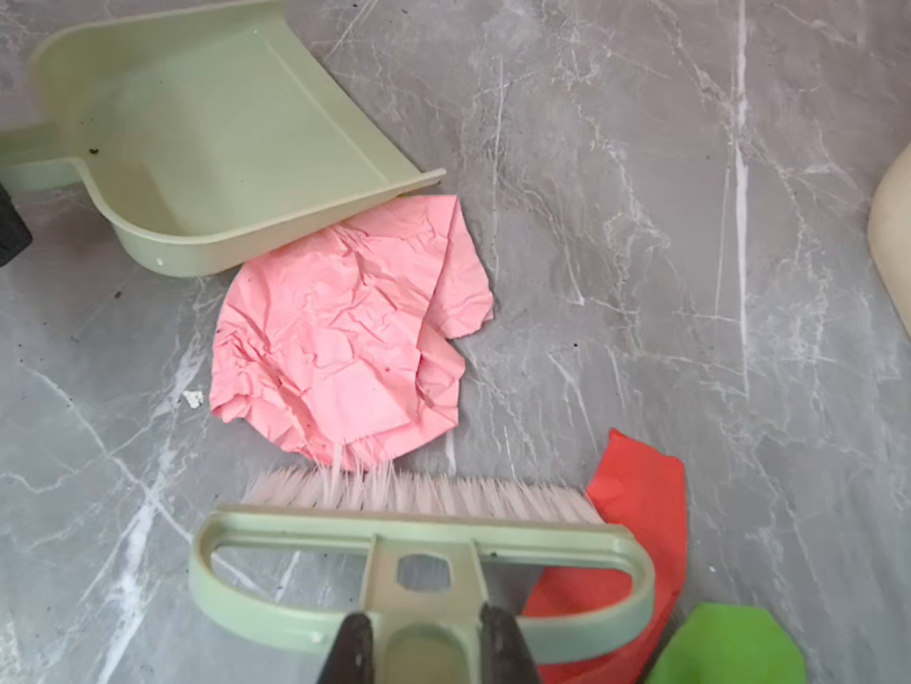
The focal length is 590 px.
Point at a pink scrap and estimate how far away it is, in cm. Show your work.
Position in the image: (339, 368)
Opposite edges: (211, 405), (489, 289)
Size in pixels = √((489 − 211)² + (405 − 289)²) = 301 px
True size ≈ 11.2 cm
Depth = focal length × true size / size in pixels = 590 × 11.2 / 301 = 22.0 cm
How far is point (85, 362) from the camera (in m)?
0.21
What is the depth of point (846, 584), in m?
0.19
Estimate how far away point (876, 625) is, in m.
0.19
